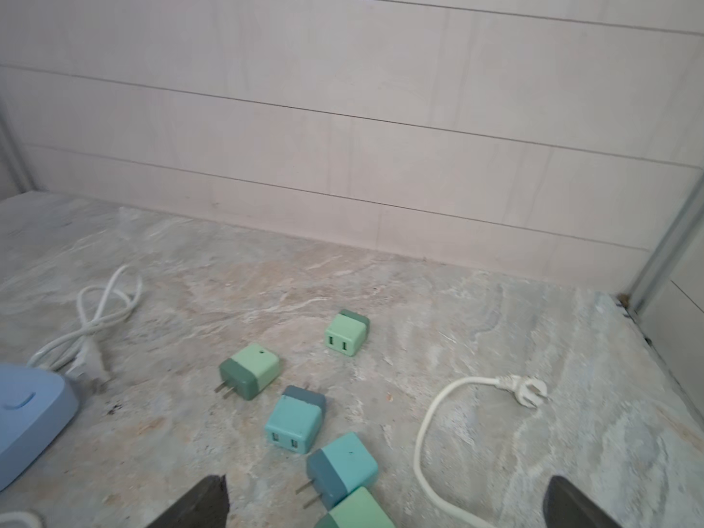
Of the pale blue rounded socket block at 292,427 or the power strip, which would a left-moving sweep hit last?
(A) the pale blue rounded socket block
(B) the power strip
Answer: (B)
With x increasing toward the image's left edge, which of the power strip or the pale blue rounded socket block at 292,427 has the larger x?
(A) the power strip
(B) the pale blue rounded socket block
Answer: (A)
